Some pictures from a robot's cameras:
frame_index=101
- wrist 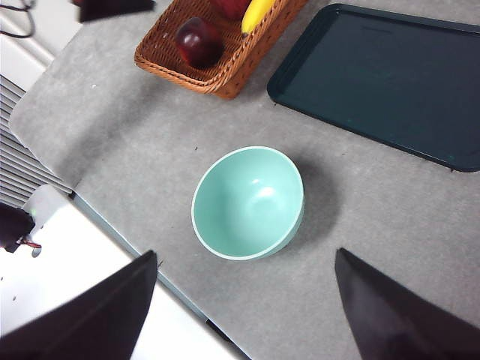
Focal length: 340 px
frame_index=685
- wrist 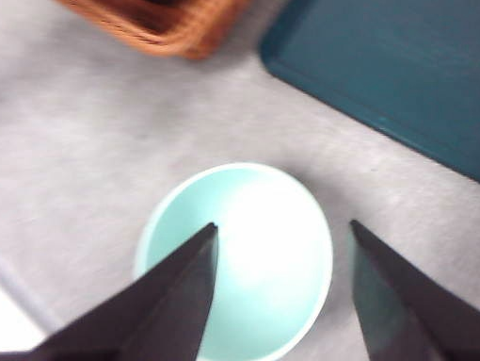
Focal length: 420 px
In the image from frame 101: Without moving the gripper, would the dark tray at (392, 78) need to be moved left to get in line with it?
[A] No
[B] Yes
[B] Yes
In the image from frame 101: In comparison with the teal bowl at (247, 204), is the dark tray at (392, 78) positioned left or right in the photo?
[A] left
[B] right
[B] right
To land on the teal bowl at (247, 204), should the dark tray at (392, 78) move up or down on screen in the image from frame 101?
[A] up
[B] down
[B] down
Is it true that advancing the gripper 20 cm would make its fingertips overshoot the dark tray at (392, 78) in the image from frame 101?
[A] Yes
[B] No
[B] No
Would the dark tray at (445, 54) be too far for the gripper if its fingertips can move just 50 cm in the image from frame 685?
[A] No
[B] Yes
[A] No
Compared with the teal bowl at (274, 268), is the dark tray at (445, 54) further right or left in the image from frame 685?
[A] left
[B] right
[B] right
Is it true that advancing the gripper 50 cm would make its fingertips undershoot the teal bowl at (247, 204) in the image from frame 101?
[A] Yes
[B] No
[B] No
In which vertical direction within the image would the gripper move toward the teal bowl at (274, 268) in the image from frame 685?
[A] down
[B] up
[A] down
